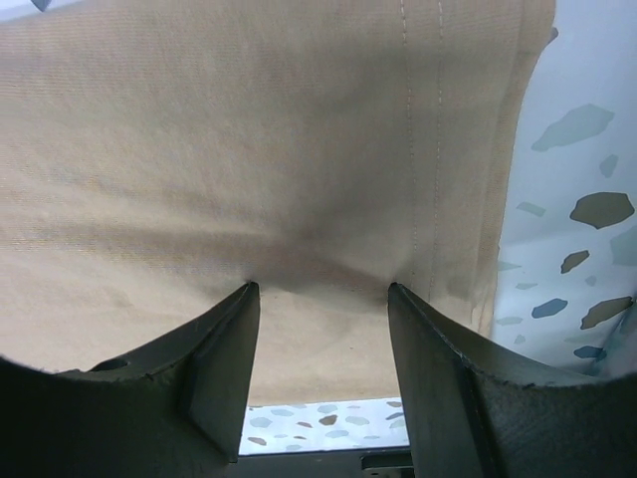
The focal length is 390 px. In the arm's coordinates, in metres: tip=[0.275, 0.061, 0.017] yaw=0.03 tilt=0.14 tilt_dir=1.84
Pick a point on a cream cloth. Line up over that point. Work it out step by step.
Cream cloth: at (313, 149)
Going straight down, the gripper lands at: (323, 285)
Gap right in the image ~ -0.002 m
Gap up in the image ~ 0.059 m
Image right, in the arm's axes = (cos(yaw), sin(yaw)) = (cos(0.03), sin(0.03)) = (1.000, 0.030)
Image up, in the arm's axes = (-sin(yaw), cos(yaw)) = (-0.030, 1.000)
Move = gap right * image right + gap up * image up = -0.002 * (1.000, 0.030) + 0.059 * (-0.030, 1.000) = (-0.004, 0.059) m
Target = tip + move = (0.275, 0.061) + (-0.004, 0.059) = (0.271, 0.120) m
Length of the move = sqrt((-0.004)**2 + 0.059**2) = 0.059 m
Lined up before moving (within 0.02 m)? 0.059 >= 0.02, so no
